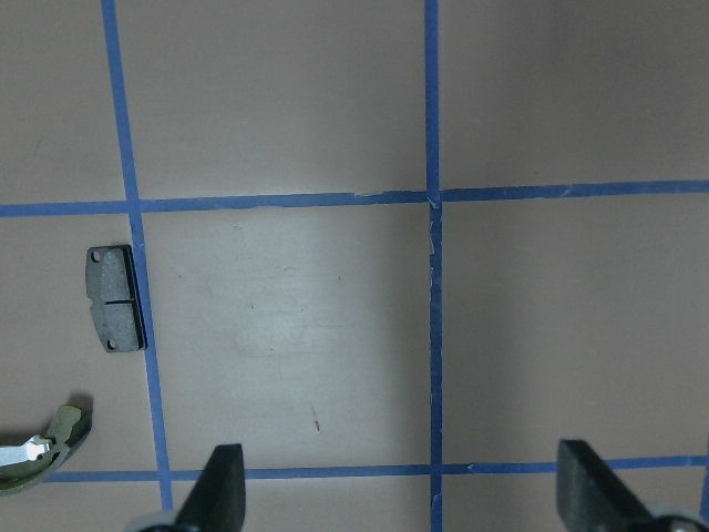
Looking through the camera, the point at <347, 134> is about 40 cm away.
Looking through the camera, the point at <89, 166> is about 41 cm away.
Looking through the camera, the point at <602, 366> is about 43 cm away.
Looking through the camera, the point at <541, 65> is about 39 cm away.
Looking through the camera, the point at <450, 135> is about 40 cm away.
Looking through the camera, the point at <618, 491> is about 12 cm away.
